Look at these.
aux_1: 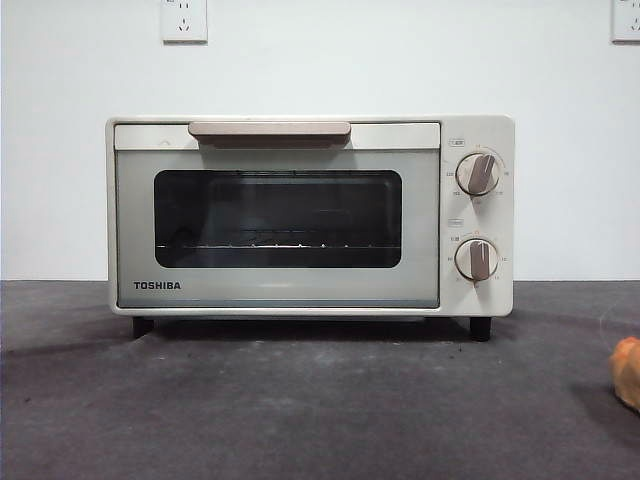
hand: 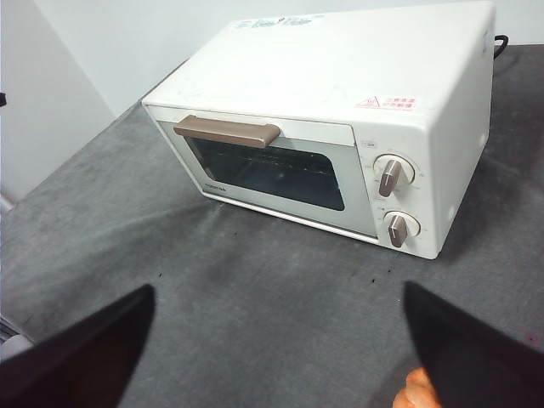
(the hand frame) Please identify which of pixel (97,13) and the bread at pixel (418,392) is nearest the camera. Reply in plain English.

The bread at pixel (418,392) is in front.

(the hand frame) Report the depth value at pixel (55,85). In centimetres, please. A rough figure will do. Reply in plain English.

Maybe 136 centimeters.

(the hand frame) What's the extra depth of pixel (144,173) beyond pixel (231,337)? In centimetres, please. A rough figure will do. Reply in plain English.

Around 31 centimeters, I think.

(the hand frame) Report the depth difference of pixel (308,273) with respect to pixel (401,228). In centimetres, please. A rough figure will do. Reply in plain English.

10 centimeters, approximately.

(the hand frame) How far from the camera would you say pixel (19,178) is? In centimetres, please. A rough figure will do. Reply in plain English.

The depth is 141 centimeters.

